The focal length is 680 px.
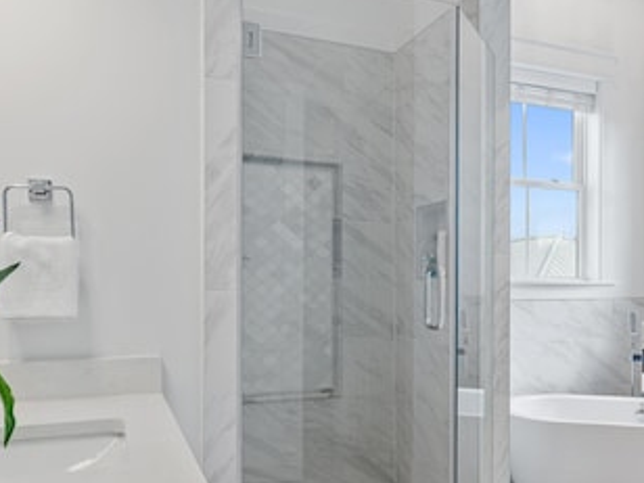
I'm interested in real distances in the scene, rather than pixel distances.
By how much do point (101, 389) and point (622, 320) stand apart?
120 inches

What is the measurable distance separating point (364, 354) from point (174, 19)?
4.51 ft

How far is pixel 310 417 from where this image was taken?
264cm

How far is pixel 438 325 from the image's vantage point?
2529mm

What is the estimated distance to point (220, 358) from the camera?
1.95 m

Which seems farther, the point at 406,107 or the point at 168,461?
the point at 406,107

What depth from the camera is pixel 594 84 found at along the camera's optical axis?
3861 millimetres

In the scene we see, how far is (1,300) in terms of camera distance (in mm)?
1835

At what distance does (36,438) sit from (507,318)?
73.1 inches

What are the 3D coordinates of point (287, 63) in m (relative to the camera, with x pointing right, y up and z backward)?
(-0.11, 0.63, -2.59)

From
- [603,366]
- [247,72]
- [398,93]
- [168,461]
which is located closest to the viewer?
[168,461]

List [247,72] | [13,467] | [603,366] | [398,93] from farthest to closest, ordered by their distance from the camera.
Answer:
1. [603,366]
2. [398,93]
3. [247,72]
4. [13,467]

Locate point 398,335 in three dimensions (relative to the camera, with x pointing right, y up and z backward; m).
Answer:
(0.31, -0.38, -2.69)

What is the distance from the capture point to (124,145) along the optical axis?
1983mm

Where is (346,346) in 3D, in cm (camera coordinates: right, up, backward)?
(10, -42, -270)

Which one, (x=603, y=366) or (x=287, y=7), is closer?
(x=287, y=7)

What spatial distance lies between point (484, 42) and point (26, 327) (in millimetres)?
1985

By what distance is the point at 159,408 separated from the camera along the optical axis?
1.70m

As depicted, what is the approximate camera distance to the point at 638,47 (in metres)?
3.97

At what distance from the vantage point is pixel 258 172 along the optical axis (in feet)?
8.05

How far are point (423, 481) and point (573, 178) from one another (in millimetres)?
2161

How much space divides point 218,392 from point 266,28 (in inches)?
49.6
